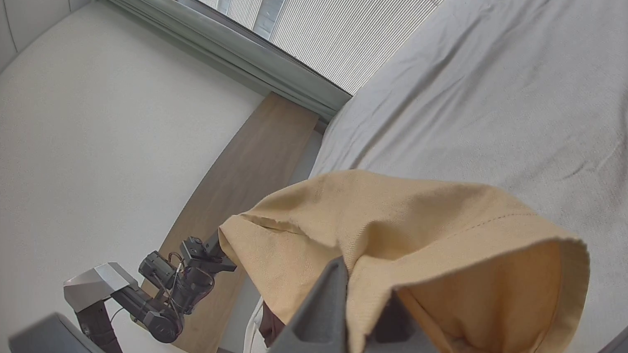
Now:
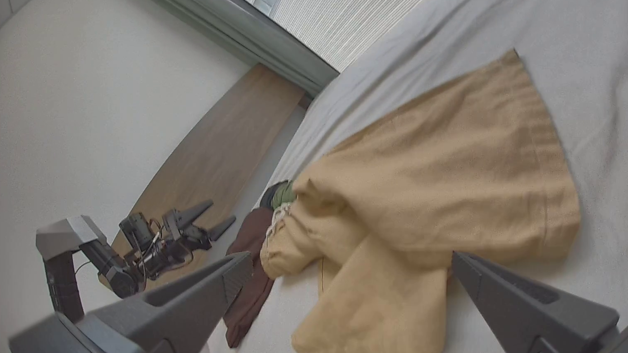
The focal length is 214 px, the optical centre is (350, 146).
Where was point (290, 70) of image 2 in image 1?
[303, 97]
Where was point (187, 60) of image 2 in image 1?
[200, 95]
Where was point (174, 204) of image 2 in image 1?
[201, 236]
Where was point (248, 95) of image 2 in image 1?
[265, 125]
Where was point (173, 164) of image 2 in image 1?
[198, 199]
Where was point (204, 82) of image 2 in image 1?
[219, 115]
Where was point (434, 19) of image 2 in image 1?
[447, 40]
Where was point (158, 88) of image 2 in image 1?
[175, 125]
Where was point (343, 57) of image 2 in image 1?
[353, 79]
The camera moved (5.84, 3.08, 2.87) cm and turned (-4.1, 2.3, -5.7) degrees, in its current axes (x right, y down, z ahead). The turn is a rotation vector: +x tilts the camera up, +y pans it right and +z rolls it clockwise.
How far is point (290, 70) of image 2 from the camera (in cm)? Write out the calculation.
Same point in image 1: (303, 97)
Lens distortion: small
Corrected for the turn = (303, 97) rotated by (4.1, -2.3, 5.7) degrees = (299, 75)
Parallax in x = 299 - 290 = 9 px, too small to triangulate
Depth ~ 132.4 cm
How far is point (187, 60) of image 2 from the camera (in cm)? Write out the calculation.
Same point in image 1: (200, 95)
Lens distortion: too large to triangulate
Depth ~ 110.3 cm
